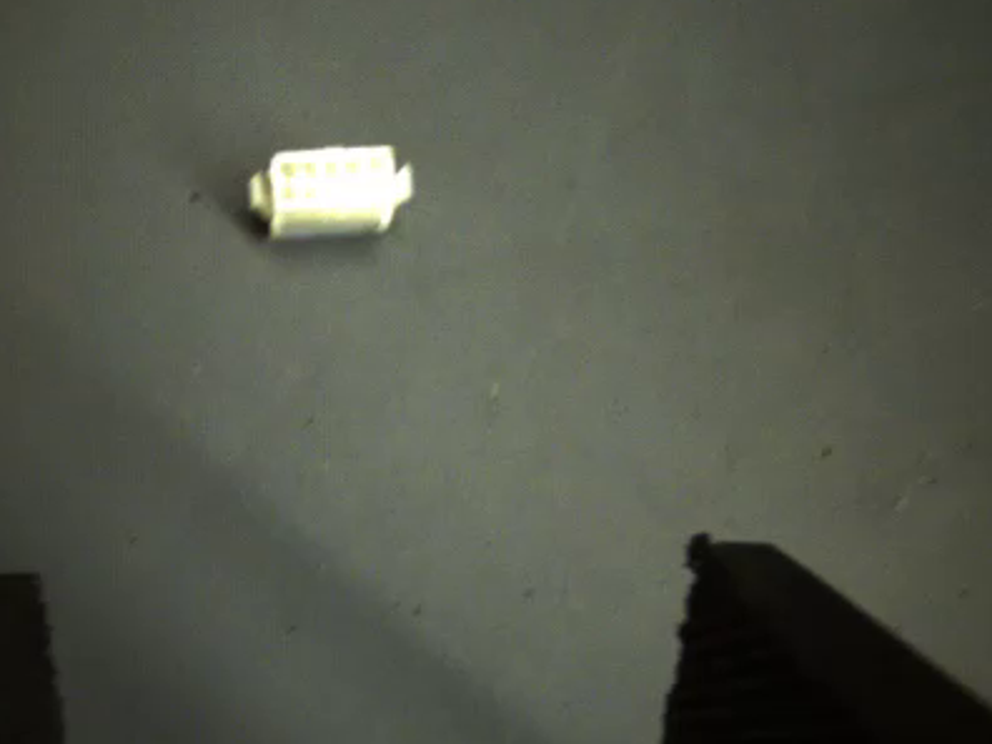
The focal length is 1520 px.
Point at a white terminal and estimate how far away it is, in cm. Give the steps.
Position in the image: (331, 191)
Edges: (251, 195), (411, 188)
Size in the image = √((411 − 251)² + (195 − 188)²) = 160 px
True size ≈ 2.8 cm
Depth = focal length × true size / size in the image = 1520 × 2.8 / 160 = 26.6 cm
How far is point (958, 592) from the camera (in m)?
0.299
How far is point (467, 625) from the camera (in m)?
0.283
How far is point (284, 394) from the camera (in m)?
0.281
